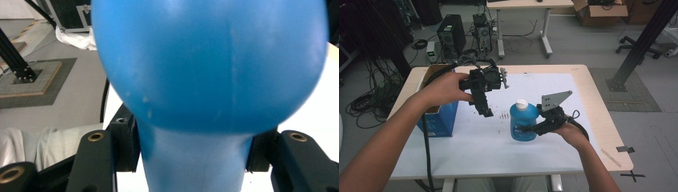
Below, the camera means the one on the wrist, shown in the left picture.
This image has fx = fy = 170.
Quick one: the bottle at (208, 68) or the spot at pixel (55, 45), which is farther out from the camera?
spot at pixel (55, 45)

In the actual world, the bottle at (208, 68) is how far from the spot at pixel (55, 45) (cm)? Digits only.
224.9

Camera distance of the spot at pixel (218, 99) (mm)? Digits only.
45

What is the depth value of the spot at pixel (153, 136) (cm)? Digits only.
6.3

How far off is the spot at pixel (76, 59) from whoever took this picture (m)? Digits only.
1.635

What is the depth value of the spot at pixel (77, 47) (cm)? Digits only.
180.1

